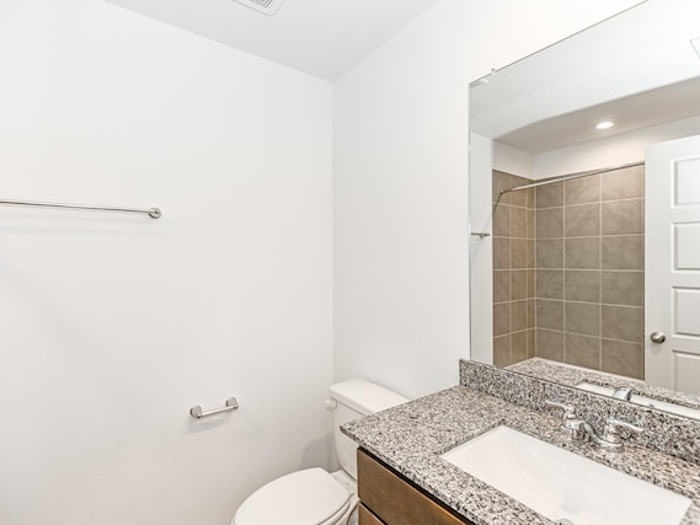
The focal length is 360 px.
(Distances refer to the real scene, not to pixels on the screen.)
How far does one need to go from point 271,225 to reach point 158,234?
48cm

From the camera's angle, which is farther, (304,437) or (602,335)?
(304,437)

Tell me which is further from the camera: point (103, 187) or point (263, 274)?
point (263, 274)

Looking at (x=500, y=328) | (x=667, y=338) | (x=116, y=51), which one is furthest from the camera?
(x=116, y=51)

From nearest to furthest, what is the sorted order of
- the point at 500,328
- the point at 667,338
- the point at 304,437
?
the point at 667,338 → the point at 500,328 → the point at 304,437

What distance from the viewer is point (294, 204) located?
1839 millimetres

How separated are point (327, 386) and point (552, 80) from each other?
1.67 meters

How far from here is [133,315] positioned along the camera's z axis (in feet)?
4.75

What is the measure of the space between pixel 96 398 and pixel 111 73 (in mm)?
1221

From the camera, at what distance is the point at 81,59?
1360 millimetres

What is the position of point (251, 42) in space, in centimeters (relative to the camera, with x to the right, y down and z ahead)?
(-43, -97, 162)

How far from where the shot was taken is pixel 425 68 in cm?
141

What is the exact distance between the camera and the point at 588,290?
1.00 m

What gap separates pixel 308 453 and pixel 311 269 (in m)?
0.94

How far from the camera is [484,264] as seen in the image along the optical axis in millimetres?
1234

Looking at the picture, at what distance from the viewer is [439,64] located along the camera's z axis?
1.35m

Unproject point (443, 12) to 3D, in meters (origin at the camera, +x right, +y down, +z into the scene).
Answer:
(0.35, -0.92, 1.33)

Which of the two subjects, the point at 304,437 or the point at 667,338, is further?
the point at 304,437

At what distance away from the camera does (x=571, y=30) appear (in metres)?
0.99

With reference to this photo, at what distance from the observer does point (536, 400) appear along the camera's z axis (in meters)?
1.04

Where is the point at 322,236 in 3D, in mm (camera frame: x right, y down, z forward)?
(-139, -137, 1939)

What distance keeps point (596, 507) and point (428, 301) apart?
78cm

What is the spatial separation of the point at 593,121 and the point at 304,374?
5.25 feet
